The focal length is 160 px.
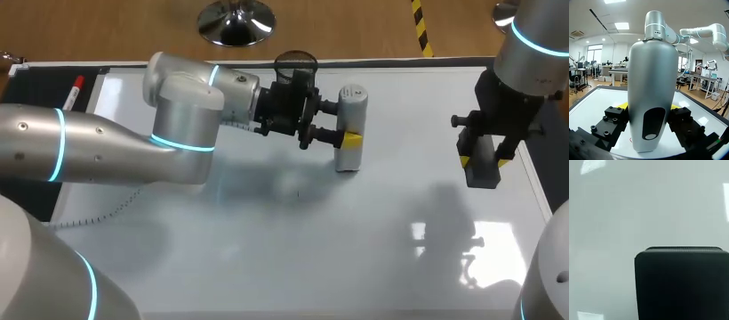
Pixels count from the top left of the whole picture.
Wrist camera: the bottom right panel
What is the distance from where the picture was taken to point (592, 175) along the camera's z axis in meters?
0.243

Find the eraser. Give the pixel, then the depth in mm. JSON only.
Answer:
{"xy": [684, 315], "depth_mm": 72}

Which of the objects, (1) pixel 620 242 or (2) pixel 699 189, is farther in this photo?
(1) pixel 620 242

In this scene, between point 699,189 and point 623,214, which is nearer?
point 699,189

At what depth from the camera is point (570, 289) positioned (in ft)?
0.748

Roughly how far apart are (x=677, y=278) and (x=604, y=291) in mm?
162

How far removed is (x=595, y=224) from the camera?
0.225 m

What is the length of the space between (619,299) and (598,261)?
61 mm

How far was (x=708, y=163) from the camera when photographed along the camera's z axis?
18.9cm

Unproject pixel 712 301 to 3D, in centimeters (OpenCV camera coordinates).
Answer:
(3.1, 3.0, 7.0)

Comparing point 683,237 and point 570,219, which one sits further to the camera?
point 570,219

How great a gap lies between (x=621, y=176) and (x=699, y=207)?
122mm

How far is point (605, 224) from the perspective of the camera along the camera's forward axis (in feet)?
0.720

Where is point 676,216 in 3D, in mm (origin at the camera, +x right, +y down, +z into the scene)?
(32, -29, 190)

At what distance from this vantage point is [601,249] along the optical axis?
0.709 feet

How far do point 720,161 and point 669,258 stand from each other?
181 millimetres

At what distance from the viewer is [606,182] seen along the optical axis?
0.231 meters

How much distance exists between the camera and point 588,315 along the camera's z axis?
0.698ft
